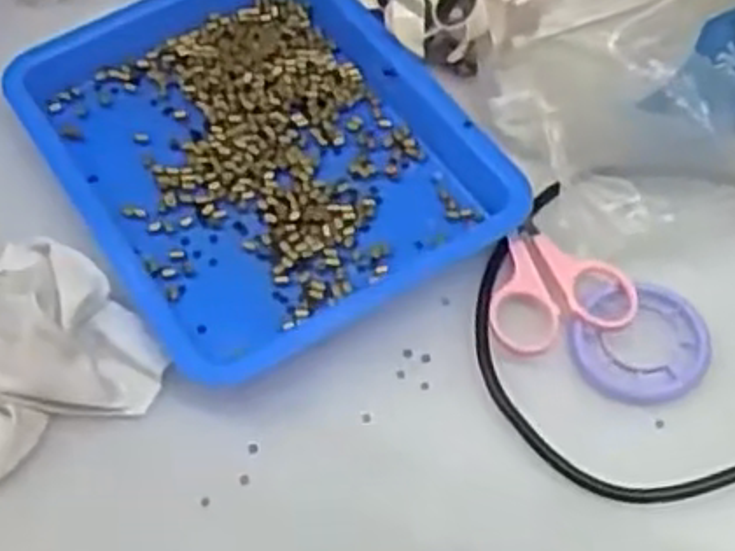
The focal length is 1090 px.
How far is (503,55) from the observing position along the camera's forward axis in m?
0.500

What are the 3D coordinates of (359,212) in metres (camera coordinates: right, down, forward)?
(-0.004, -0.029, 0.503)

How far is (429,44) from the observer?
1.782ft

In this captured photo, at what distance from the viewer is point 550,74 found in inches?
19.57

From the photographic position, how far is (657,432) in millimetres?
444

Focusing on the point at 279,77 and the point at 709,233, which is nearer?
the point at 709,233

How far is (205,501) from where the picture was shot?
431mm

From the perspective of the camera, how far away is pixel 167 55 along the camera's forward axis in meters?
0.556

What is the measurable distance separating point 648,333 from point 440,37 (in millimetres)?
179

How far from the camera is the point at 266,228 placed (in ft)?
1.631

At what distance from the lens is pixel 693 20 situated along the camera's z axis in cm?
46.9

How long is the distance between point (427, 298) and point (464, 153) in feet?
0.253

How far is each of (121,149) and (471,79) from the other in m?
0.177

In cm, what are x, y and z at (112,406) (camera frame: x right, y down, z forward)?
(-10.6, 5.5, 44.9)

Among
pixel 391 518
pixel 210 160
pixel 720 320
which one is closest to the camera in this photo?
pixel 391 518

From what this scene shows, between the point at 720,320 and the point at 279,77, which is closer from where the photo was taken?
the point at 720,320

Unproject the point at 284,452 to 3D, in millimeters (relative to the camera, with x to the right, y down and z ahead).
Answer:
(-34, 72, 441)

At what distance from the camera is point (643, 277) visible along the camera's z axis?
0.482m

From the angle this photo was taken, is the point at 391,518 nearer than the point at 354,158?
Yes

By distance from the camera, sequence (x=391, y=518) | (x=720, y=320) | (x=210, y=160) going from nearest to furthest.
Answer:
(x=391, y=518)
(x=720, y=320)
(x=210, y=160)

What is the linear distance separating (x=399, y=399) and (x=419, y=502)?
0.046m

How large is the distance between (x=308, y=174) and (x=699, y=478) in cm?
21.9

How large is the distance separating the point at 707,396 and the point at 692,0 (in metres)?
0.167
